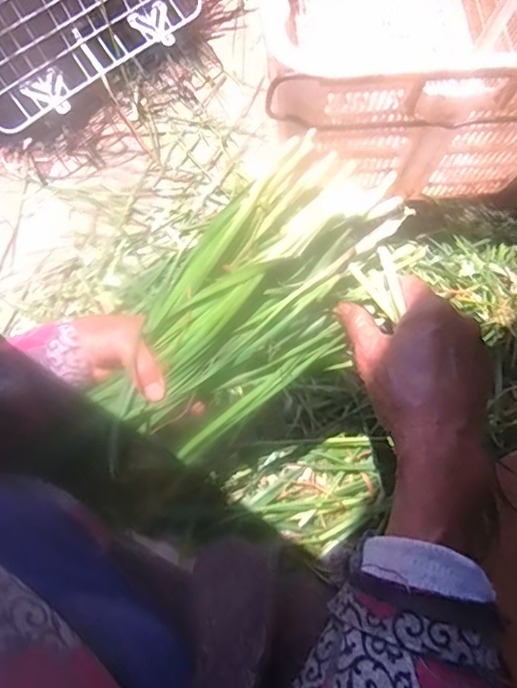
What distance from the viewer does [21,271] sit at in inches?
36.48

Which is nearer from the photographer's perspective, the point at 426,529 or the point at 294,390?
the point at 426,529

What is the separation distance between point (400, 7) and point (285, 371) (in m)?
1.012

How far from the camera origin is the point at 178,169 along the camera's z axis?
38.76 inches

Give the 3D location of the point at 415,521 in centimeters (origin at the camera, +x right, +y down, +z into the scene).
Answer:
(8.2, 9.2, 29.5)

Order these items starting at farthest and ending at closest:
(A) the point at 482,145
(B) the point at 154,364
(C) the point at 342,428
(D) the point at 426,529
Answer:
(A) the point at 482,145 > (C) the point at 342,428 > (B) the point at 154,364 > (D) the point at 426,529

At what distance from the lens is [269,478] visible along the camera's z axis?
0.607 meters

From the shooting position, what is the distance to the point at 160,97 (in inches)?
40.77

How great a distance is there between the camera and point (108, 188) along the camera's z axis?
97.6cm

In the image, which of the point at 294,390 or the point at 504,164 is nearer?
the point at 294,390

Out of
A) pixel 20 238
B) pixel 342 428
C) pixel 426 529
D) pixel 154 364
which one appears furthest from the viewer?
pixel 20 238

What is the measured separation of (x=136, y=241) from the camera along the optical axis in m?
0.931

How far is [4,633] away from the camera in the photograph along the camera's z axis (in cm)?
22.0

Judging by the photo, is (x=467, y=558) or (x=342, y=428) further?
(x=342, y=428)

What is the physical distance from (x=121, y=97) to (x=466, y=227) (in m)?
0.686

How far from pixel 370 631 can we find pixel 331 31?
1135 mm

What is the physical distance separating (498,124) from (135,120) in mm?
643

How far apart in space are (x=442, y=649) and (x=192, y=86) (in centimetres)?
105.1

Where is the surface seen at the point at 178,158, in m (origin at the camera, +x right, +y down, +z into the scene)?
(-0.151, -0.351, 0.994)

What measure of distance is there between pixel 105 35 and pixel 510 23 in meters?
0.702

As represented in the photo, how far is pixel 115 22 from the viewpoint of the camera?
899mm

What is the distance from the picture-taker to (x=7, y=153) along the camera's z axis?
992 millimetres

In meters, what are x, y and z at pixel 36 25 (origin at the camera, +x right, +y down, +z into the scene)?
(-0.353, -0.508, 0.826)
